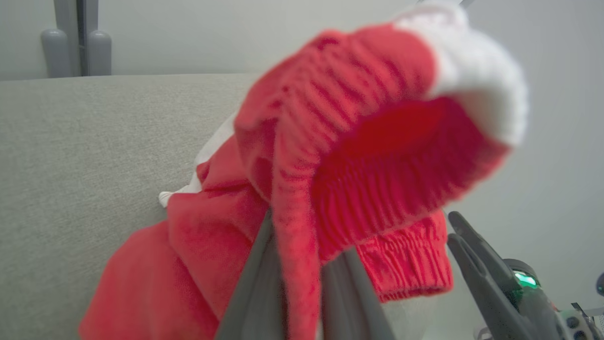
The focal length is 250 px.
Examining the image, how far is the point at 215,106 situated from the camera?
0.339m

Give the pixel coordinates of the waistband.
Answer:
[388, 114]

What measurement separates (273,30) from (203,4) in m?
0.218

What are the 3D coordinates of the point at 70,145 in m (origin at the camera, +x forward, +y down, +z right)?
(0.225, -0.022, -0.214)

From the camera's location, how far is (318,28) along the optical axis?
759mm

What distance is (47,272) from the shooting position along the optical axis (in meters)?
0.169

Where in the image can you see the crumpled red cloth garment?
[369, 139]

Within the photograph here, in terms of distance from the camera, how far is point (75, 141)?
22.9 centimetres

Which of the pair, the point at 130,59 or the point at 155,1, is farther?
the point at 130,59

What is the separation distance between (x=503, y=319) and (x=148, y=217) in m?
0.282

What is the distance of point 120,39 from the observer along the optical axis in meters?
0.494

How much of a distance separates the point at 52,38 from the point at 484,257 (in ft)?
2.268

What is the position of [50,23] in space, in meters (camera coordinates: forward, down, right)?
(0.398, -0.250, -0.432)

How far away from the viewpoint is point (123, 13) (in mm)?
458

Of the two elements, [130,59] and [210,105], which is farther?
[130,59]

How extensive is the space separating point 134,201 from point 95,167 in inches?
1.90

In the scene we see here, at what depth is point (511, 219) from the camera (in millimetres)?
793

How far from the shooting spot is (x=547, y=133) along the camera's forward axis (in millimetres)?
682

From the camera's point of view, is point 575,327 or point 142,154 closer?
point 575,327
